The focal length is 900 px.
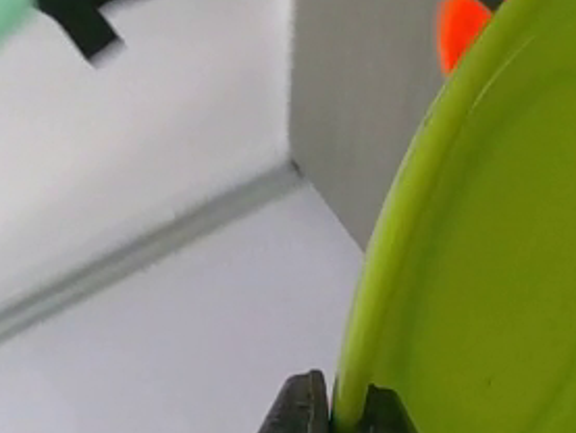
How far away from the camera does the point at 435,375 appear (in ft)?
0.517

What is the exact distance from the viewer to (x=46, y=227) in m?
0.927

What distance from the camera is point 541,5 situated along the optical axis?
0.141 metres

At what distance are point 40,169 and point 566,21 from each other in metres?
0.751

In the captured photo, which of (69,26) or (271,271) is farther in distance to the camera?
(271,271)

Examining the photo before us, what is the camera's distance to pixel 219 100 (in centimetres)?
91.8

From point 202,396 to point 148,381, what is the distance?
0.060m

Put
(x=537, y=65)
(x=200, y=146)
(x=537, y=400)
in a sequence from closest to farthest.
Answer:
1. (x=537, y=65)
2. (x=537, y=400)
3. (x=200, y=146)

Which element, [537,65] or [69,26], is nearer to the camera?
[537,65]

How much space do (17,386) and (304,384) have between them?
88.6cm

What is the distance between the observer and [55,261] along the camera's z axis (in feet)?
3.238

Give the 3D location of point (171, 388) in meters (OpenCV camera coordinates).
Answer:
(-0.124, 0.186, 0.970)

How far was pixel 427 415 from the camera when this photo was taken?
0.158 m

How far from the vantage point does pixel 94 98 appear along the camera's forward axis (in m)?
0.816

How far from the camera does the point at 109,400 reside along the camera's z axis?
37.86 inches

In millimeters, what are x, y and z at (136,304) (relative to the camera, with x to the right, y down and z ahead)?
(-167, 101, 1016)

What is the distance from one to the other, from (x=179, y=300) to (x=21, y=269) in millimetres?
171

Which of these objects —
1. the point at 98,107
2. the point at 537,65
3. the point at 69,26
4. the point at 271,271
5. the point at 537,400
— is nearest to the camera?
the point at 537,65

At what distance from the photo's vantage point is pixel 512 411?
17.7cm

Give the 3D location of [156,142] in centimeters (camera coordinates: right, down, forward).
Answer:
(-12.8, -7.1, 91.9)

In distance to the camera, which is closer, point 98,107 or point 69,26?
point 69,26

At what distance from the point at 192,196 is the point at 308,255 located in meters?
0.149

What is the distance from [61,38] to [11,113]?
0.082 m
